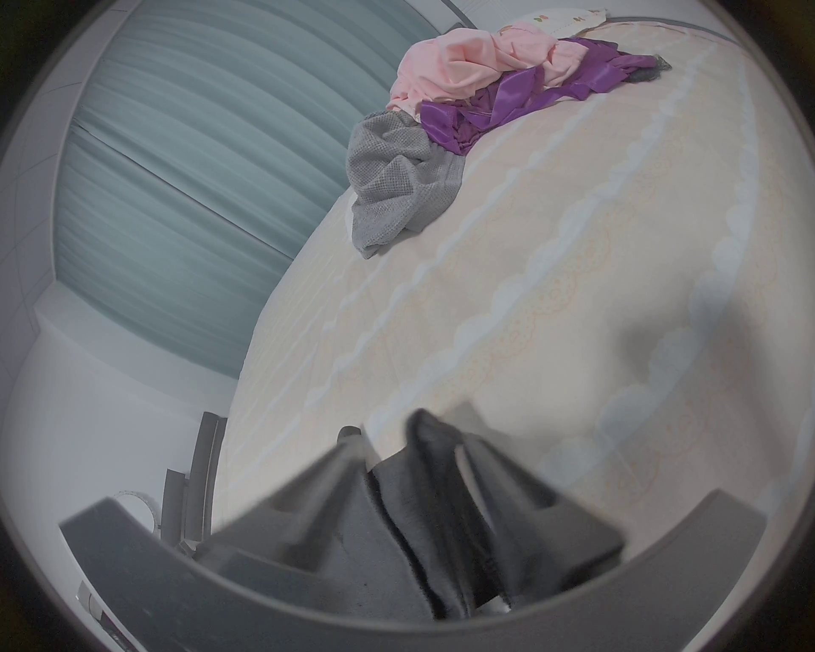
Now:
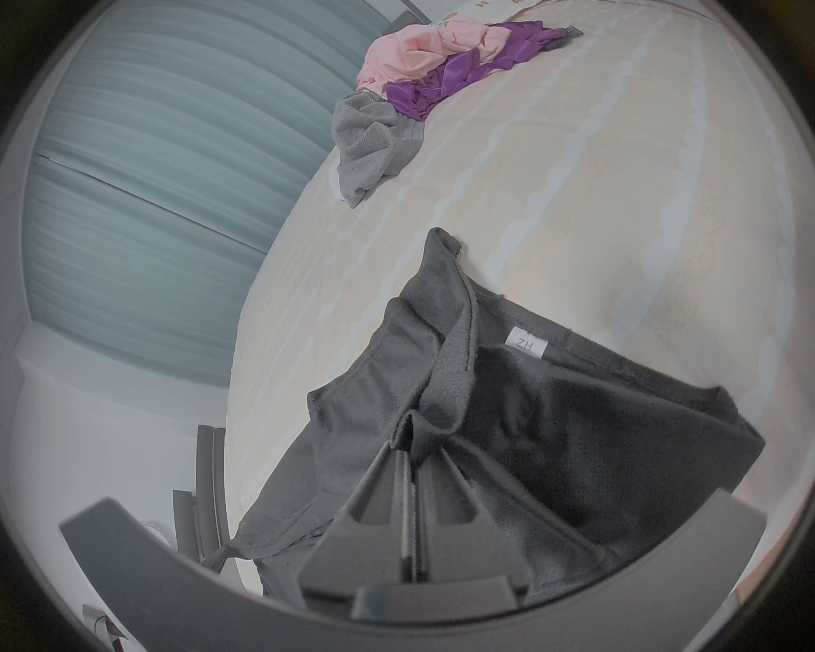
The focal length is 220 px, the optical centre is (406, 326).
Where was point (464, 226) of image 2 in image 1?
[493, 397]
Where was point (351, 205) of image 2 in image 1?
[364, 255]
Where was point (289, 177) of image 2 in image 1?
[321, 184]
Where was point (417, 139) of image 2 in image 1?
[453, 184]
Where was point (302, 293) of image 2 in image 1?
[300, 347]
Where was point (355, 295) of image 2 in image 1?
[343, 403]
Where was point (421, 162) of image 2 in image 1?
[452, 225]
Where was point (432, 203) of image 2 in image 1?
[455, 317]
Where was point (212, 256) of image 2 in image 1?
[236, 253]
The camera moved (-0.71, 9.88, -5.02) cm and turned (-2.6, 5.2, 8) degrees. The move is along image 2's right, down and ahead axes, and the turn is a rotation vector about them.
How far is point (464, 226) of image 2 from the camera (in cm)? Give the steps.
Match in image 1: (493, 397)
Lens distortion: small
With the camera's turn undone = (493, 397) rotated by (2.6, -5.2, -8) degrees = (478, 373)
Parallax in y = 373 − 226 = 147 px
Pixels from centre = 373 − 326 = 47 px
Depth = (focal length × move down − pixels from centre × move ahead) ÷ parallax = (220 × 9.88 − 47 × (-5.02)) ÷ 147 = (2173.6 − (-235.94)) ÷ 147 = 2409.54 ÷ 147 = 16.4 cm
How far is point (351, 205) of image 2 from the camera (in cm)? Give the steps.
Match in image 1: (364, 255)
Lens distortion: too large to triangulate
Depth by eye ≈ 31.4 cm
